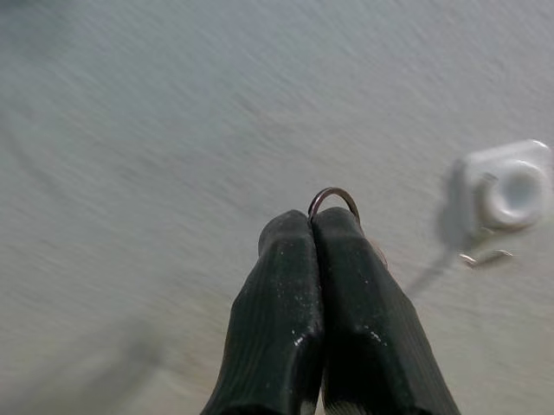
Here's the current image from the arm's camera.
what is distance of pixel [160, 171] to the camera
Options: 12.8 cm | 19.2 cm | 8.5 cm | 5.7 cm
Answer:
19.2 cm
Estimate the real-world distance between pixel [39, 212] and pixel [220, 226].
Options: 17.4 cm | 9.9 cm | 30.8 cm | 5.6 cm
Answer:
9.9 cm
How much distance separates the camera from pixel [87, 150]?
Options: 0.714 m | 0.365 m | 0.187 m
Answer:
0.187 m
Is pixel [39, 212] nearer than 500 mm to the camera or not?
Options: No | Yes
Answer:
Yes
